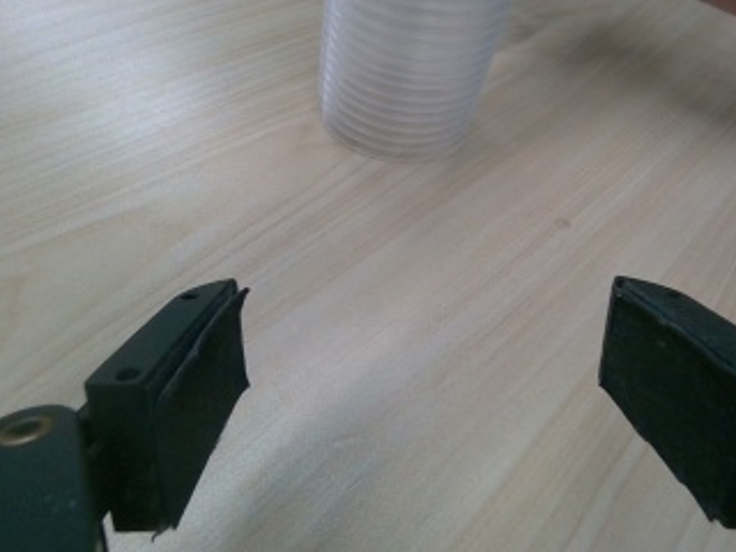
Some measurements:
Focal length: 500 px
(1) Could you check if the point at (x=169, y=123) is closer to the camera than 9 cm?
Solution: no
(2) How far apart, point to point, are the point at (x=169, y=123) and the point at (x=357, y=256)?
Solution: Approximately 10.3 cm.
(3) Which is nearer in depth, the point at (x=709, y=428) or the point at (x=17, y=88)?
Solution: Closer: the point at (x=709, y=428)
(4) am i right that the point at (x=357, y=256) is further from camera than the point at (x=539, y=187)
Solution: no
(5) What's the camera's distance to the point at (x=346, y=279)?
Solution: Depth: 17.6 cm.
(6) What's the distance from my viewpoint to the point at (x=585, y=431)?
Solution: It's about 15.4 cm away.
